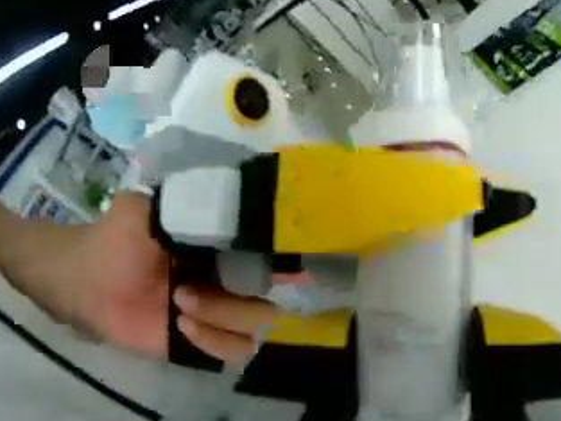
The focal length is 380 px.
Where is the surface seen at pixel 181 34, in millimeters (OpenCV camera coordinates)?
(-1708, -2558, 5313)

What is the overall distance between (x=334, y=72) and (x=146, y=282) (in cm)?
285.6

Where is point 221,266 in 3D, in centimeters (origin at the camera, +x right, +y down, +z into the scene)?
(-2.4, 2.2, 14.9)

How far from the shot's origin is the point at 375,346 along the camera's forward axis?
0.314 ft

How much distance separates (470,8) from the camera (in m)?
0.638

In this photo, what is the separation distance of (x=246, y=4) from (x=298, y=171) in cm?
577.7

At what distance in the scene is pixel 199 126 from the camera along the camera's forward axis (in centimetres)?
16.4

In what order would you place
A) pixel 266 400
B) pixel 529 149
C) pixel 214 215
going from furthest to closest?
pixel 529 149 → pixel 214 215 → pixel 266 400

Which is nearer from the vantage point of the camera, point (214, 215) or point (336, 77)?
point (214, 215)

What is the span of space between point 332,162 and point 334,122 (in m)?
2.314

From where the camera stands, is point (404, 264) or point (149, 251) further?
point (149, 251)

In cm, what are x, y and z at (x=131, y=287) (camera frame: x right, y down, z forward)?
(-8.0, 4.1, 18.3)

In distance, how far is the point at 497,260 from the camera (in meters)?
0.227

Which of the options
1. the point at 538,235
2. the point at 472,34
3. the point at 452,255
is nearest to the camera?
the point at 452,255

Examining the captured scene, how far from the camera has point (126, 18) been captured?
501.6 cm

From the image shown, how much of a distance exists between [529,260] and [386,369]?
17.3 centimetres

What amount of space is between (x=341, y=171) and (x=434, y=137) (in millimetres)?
30

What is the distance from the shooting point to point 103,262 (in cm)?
17.8

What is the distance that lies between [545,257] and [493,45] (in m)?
0.261

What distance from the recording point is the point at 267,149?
0.184 m

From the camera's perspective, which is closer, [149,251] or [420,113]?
[420,113]

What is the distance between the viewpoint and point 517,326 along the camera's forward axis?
0.084 meters

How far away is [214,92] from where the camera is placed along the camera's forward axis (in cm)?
17.1
